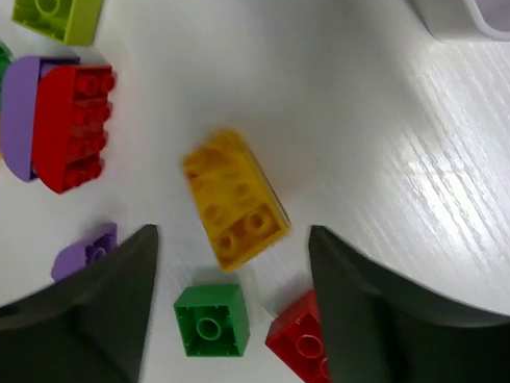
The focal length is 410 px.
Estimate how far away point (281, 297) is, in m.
0.218
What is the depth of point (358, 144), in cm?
18.8
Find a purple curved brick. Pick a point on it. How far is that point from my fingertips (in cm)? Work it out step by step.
Where the fingertips would meet: at (233, 234), depth ≈ 14.9 cm
Purple curved brick: at (23, 75), depth ≈ 19.0 cm
Forward = object depth - fingertip depth = 19.0 - 14.9 = 4.1 cm
Right of the fingertips ≈ -9.9 cm
Down from the fingertips ≈ -6.8 cm
Distance = sqrt(forward^2 + right^2 + down^2) = sqrt(4.1^2 + (-9.9)^2 + (-6.8)^2) = 12.7 cm
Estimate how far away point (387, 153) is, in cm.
18.6
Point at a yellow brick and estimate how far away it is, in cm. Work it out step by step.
Position in the image: (244, 215)
Opposite edges: (200, 215), (266, 179)
Apparent size = sqrt((266 - 200)^2 + (215 - 179)^2) = 75 px
True size ≈ 3.3 cm
Distance = focal length * true size / apparent size = 410 * 3.3 / 75 = 18.0 cm
